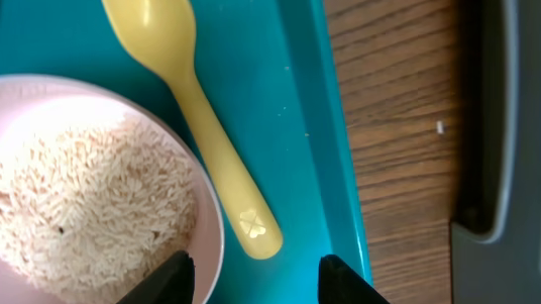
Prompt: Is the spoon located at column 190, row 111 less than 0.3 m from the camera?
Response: Yes

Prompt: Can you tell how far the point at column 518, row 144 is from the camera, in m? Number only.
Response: 0.140

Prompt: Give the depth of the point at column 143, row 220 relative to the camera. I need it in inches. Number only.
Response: 6.0

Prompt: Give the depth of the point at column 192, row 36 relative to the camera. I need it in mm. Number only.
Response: 135

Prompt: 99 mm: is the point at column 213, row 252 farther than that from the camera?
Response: Yes

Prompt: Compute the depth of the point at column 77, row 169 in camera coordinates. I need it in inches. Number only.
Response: 5.6

